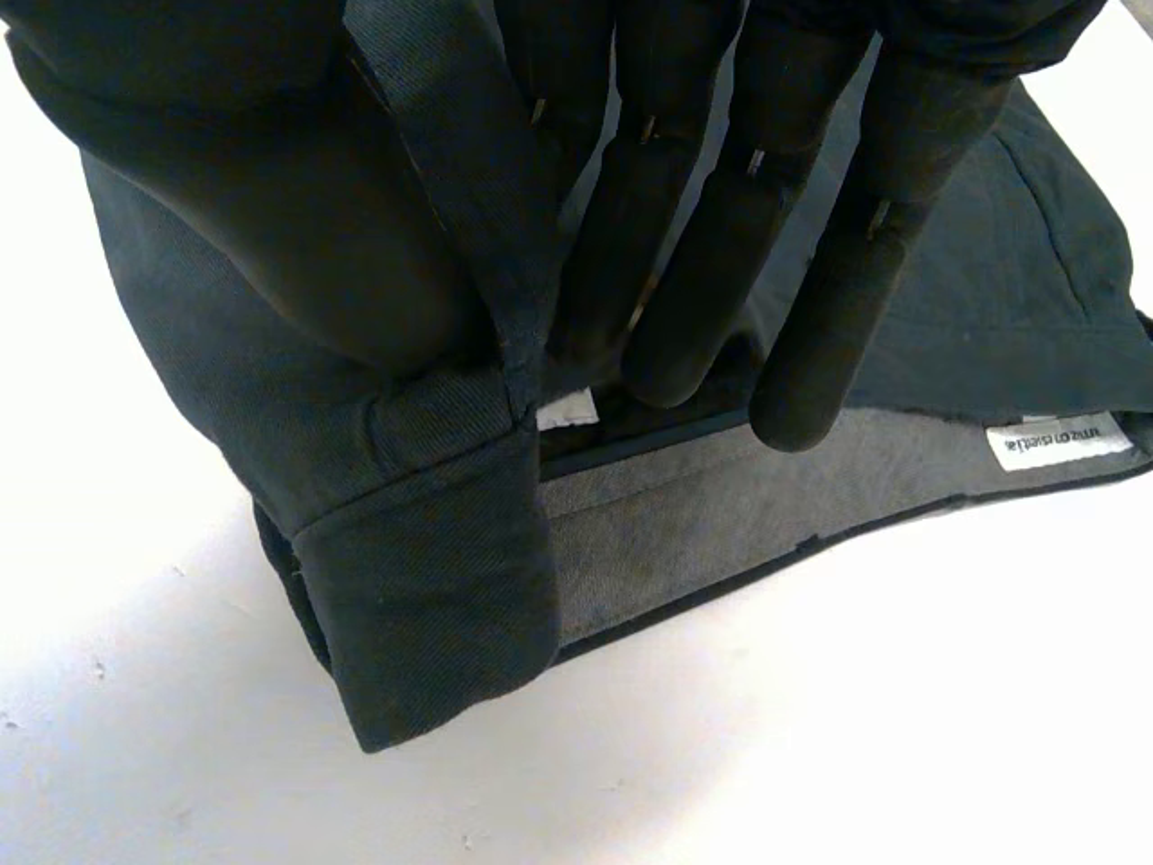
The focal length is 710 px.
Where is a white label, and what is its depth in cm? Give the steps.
Location: (1054, 442)
Edge pixels: (1056, 418), (1062, 462)
Size in the image = sqrt((1062 - 1056)**2 + (462 - 418)**2) = 44 px
Real size ~ 1.8 cm
Distance from the camera = focal length * real size / size in the image = 710 * 1.8 / 44 = 29.0 cm
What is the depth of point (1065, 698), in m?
0.23
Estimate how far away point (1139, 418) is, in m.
0.29
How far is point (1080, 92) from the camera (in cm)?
43.8
